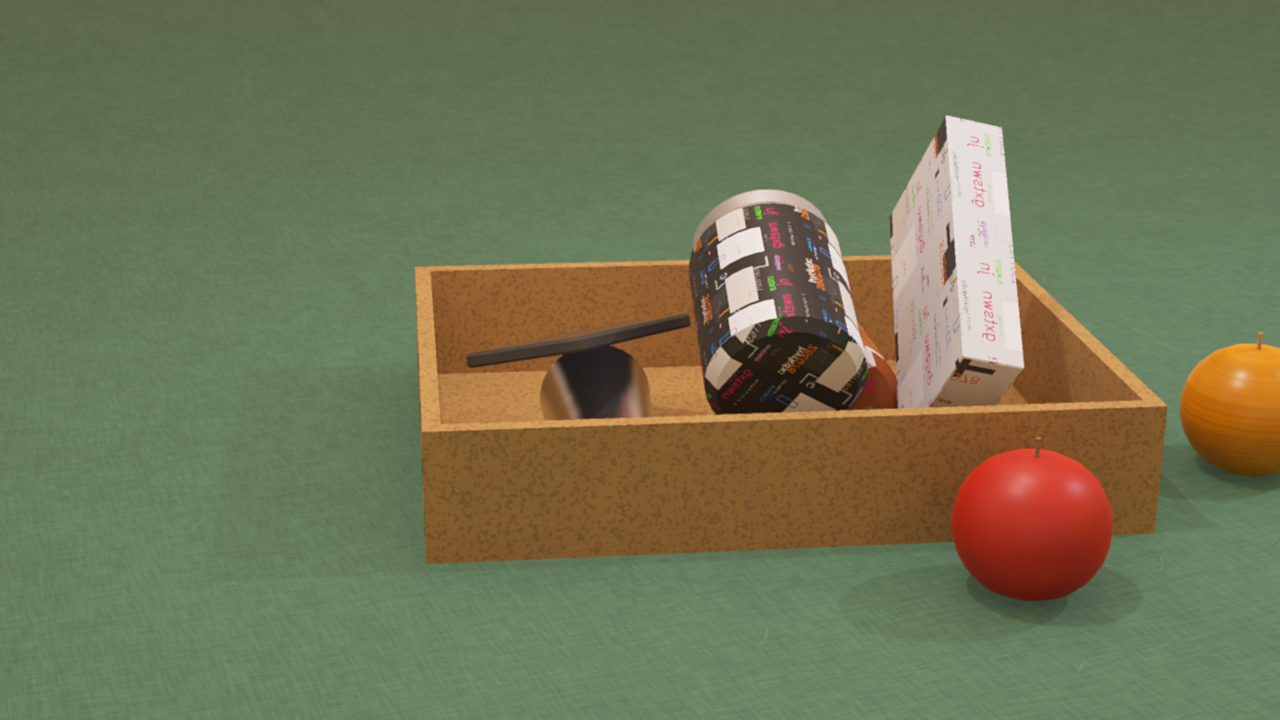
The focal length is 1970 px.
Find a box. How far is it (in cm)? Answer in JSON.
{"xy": [955, 274], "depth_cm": 109.1}
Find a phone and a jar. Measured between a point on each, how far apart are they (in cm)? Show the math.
Phone: pixel (577, 341), depth ≈ 106.4 cm
Jar: pixel (774, 309), depth ≈ 104.5 cm
Gap in the image plane ≈ 10.7 cm
Depth gap = 106.4 - 104.5 = 1.9 cm
Total distance = √(gap in the image plane² + depth gap²) = √(10.7² + 1.9²) = 10.9 cm
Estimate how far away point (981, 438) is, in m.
1.05
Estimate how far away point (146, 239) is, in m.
1.63
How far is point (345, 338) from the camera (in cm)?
139.0
